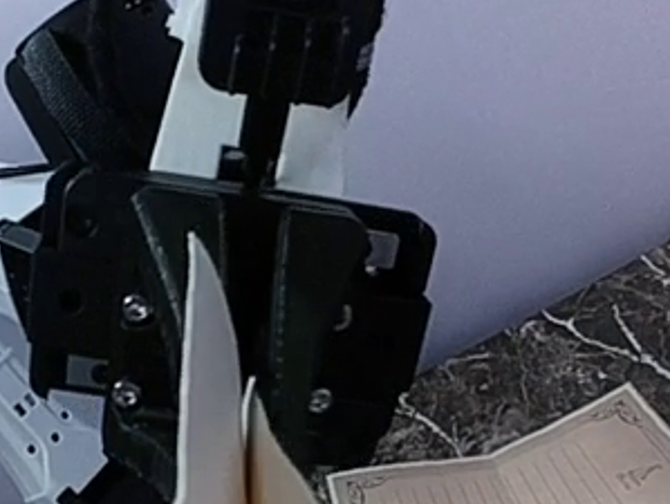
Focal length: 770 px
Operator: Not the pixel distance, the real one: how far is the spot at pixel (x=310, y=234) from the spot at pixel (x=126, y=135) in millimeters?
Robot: Approx. 94 mm
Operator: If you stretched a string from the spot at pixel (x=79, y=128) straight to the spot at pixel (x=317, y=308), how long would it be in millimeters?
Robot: Approx. 120 mm
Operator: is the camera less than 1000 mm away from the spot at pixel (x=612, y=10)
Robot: Yep
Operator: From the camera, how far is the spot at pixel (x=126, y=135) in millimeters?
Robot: Approx. 243 mm
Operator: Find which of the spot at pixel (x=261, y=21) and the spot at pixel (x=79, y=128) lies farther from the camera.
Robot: The spot at pixel (x=79, y=128)
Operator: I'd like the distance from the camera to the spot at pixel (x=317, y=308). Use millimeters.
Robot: Approx. 186 mm
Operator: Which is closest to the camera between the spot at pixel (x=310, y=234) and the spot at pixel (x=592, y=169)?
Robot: The spot at pixel (x=310, y=234)
